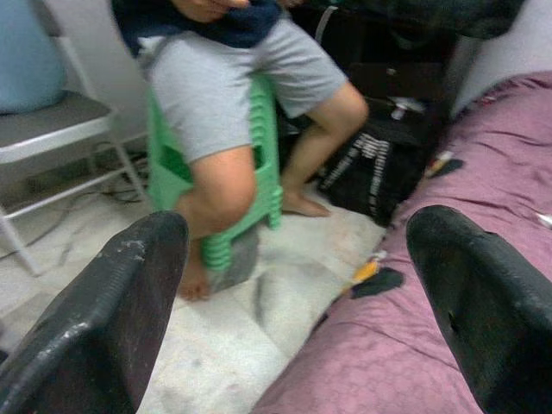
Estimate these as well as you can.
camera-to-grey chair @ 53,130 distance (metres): 0.916
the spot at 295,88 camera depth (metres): 0.906
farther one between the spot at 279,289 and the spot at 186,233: spot at 279,289
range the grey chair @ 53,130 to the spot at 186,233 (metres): 1.007
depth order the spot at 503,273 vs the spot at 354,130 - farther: spot at 354,130
